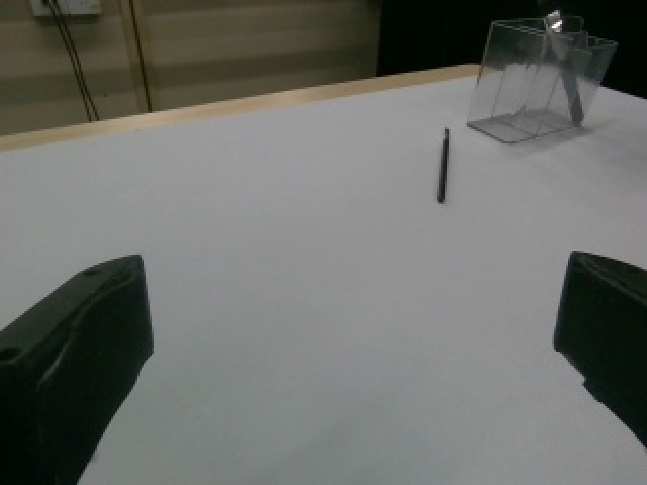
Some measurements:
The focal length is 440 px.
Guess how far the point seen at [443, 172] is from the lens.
0.367 metres.
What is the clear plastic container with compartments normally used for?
It is normally used for holding pens and other small desk items upright.
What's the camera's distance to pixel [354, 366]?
0.210 metres.
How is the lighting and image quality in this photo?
The photo is rather dim and slightly soft and grainy.
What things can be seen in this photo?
A white tabletop, a thin dark stick-like object, a clear holder with something in it, cables and two black gripper fingers.
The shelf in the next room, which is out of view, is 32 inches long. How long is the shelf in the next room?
The shelf in the next room is 32 inches long.
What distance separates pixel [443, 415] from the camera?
0.193 metres.
